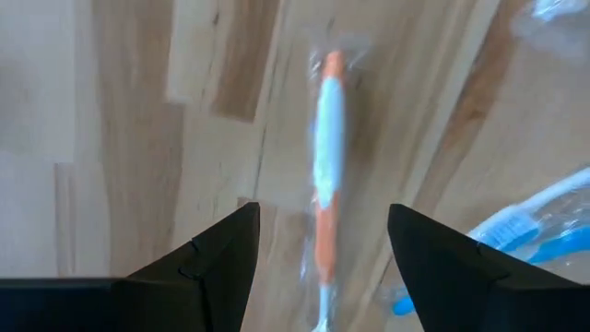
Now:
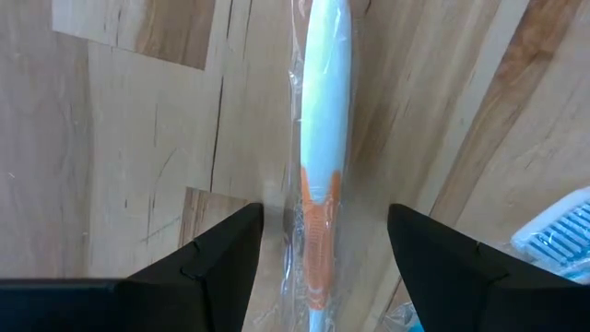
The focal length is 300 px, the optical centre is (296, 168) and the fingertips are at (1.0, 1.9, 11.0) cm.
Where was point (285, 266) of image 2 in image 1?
[303, 252]
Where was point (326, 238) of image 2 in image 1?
[330, 234]
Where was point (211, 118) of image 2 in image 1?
[256, 153]
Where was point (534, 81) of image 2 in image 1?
[474, 132]
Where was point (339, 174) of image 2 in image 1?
[338, 190]
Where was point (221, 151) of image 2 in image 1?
[262, 174]
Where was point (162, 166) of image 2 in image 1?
[222, 183]
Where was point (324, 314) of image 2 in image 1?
[331, 289]
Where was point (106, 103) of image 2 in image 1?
[191, 145]
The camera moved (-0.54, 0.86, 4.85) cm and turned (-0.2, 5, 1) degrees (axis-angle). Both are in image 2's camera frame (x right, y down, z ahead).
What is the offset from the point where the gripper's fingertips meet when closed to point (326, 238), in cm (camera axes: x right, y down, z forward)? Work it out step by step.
In image 1: (330, 234)
Lens distortion: small
With the camera's turn undone = (330, 234) rotated by (0.2, -5, -1) degrees = (305, 232)
Parallax in x = 305 - 326 = -21 px
Pixels from centre = 305 - 296 = 9 px
Depth = (focal length * move right - pixels from centre * move ahead) / parallax = (300 * (-0.54) - 9 * 4.85) / (-21) = (-162 - 43.65) / (-21) = -205.65 / (-21) = 9.8 cm
Right of the camera = (x - centre x) * depth / focal length = (326 - 296) * 9.8 / 300 = 1.0 cm
Down from the camera = (y - centre y) * depth / focal length = (238 - 168) * 9.8 / 300 = 2.3 cm
From the fingertips = (right, down, depth) - fingertips = (1.0, 2.3, 9.8) - (1.0, 1.9, 11.0) = (0.0, 0.4, -1.2) cm
Would closing now pinch that exact spot? yes
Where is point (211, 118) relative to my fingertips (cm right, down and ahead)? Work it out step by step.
In image 1: (256, 153)
Lens distortion: small
With the camera's turn undone = (256, 153) rotated by (0.2, -5, -1) degrees = (229, 153)
Parallax in y = 153 - 118 = 35 px
Pixels from centre = 153 - 168 = -15 px
Depth = (focal length * move down - pixels from centre * move ahead) / parallax = (300 * 0.86 - (-15) * 4.85) / 35 = (258 - (-72.75)) / 35 = 330.75 / 35 = 9.4 cm
Right of the camera = (x - centre x) * depth / focal length = (211 - 296) * 9.4 / 300 = -2.7 cm
Down from the camera = (y - centre y) * depth / focal length = (118 - 168) * 9.4 / 300 = -1.6 cm
From the fingertips = (right, down, depth) - fingertips = (-2.7, -1.6, 9.4) - (1.0, 1.9, 11.0) = (-3.7, -3.5, -1.6) cm
Would closing now pinch that exact spot? no
